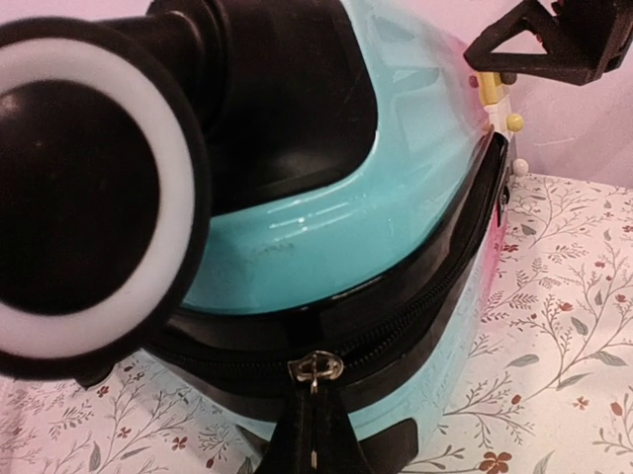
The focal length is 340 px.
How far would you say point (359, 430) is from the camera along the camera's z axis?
0.353 feet

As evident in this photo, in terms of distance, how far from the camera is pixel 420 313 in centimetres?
10.3

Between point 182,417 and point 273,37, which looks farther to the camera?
point 182,417

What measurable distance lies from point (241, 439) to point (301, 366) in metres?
0.164

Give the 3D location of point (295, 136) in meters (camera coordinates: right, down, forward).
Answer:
(-0.004, -0.023, 0.077)

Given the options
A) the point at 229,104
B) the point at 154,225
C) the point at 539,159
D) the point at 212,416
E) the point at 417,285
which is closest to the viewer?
the point at 154,225

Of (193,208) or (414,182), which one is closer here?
(193,208)

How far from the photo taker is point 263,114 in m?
0.072

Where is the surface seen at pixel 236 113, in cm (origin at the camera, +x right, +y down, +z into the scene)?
(-1.7, -2.7, 7.0)

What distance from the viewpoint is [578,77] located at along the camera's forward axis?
13.7 centimetres

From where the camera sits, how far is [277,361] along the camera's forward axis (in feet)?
0.296

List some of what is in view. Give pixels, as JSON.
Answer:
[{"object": "wheel", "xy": [69, 189]}]

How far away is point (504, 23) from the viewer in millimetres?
151

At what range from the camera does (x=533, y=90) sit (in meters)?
0.496

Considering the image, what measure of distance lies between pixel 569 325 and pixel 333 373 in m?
0.228

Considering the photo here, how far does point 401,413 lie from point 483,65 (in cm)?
17.8

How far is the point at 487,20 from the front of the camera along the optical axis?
506 millimetres

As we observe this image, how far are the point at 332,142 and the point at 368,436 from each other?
0.353 ft
